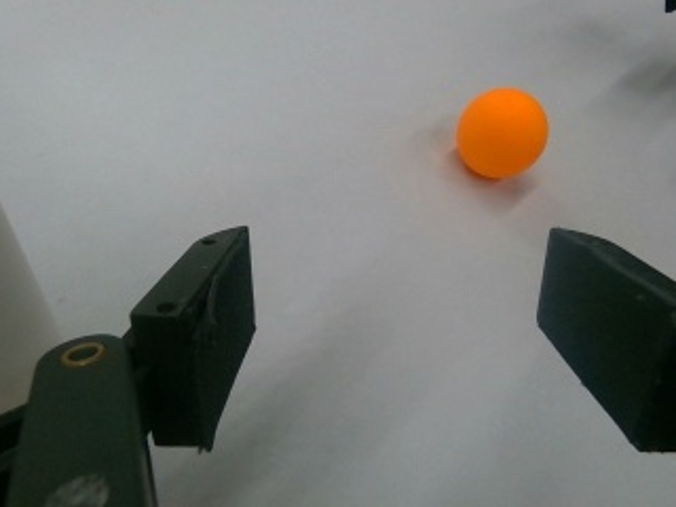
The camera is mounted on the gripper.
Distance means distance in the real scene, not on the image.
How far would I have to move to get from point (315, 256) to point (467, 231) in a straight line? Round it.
0.07 m
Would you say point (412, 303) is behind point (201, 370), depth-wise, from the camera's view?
yes
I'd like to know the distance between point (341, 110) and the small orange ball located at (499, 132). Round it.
0.08 m
